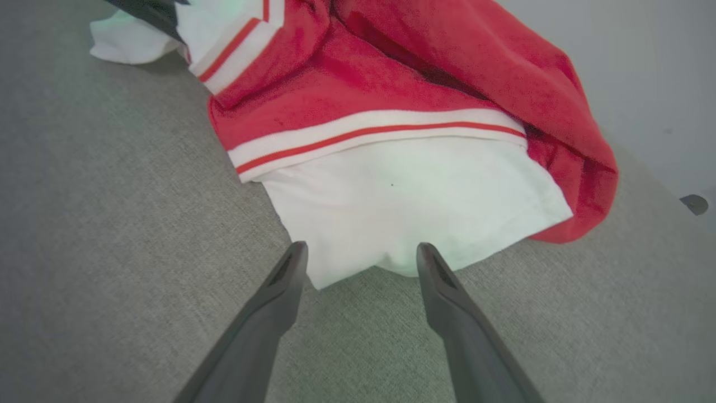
Please report the distance between the lens and the spot at column 251, row 86. Answer in cm. Reply in plain English.
Approximately 14.7cm.
The spot at column 288, row 96 is how far from the camera (cm)? Reply in plain English.
I'd estimate 15.2cm.
From the camera's point of view, which is nearer: the spot at column 174, row 365 or the spot at column 75, row 18? Reply in plain English.
Going with the spot at column 174, row 365.
